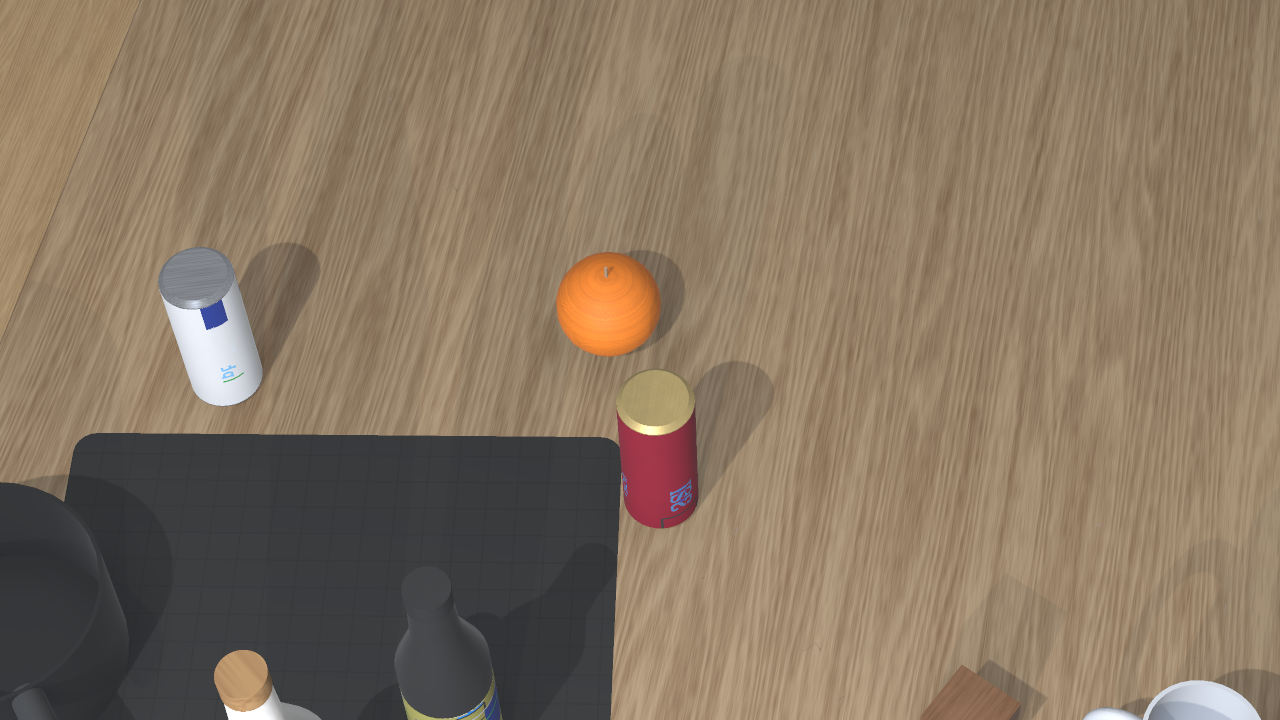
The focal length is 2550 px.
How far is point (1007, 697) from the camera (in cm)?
167.2
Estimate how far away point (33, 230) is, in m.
2.99
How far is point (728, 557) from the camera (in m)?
1.79
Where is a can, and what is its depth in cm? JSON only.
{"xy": [211, 325], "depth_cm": 178.7}
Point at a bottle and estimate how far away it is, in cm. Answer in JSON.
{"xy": [442, 655], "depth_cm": 156.1}
